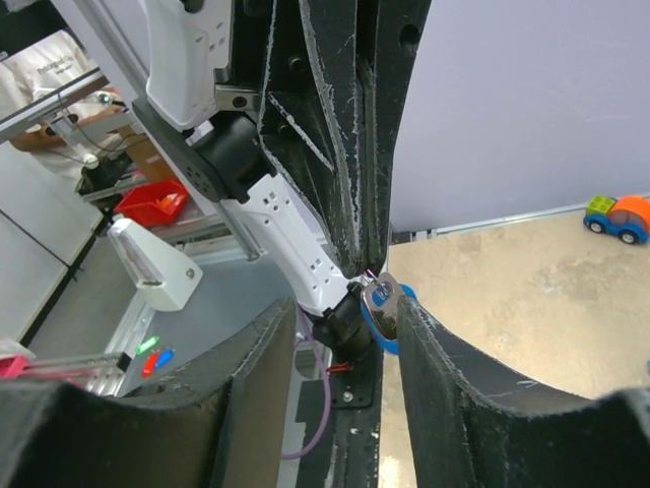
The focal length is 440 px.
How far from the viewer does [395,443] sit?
57.3 centimetres

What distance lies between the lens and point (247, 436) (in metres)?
0.079

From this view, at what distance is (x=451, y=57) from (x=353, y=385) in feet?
1.674

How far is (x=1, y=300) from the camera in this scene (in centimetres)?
241.6

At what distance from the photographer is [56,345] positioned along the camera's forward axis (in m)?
2.383

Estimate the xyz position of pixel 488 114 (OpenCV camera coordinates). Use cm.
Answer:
(26.6, -21.1, 70.6)

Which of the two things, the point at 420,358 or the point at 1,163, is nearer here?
the point at 420,358

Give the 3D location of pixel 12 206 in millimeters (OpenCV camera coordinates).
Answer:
(-1781, -212, 2591)

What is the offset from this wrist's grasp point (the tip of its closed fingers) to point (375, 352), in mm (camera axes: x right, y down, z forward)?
(72, 137, 523)

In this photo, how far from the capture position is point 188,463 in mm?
56

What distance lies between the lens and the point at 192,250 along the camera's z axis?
41.69 inches

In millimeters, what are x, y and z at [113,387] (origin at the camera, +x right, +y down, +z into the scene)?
(-391, 266, 827)

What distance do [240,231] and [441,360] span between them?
2.798ft

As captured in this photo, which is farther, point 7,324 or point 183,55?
point 7,324

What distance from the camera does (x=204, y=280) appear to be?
964mm

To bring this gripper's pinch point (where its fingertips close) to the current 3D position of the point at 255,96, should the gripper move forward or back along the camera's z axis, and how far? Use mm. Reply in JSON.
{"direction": "forward", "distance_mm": 40}

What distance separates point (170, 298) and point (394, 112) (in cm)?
83.5

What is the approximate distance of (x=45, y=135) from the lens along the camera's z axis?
1.520m

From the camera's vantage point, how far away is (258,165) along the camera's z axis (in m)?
0.481

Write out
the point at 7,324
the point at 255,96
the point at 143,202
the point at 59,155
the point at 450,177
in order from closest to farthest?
the point at 255,96, the point at 450,177, the point at 143,202, the point at 59,155, the point at 7,324

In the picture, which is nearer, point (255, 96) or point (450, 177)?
point (255, 96)

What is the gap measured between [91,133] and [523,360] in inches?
43.58

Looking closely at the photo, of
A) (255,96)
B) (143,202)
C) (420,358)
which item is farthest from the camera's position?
(143,202)

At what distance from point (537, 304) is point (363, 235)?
22.93 inches

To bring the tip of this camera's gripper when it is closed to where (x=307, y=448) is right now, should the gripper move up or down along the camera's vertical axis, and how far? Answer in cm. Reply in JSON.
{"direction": "down", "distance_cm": 24.9}

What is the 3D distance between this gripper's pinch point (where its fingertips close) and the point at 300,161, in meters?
0.074

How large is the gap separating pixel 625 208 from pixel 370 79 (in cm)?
65.4
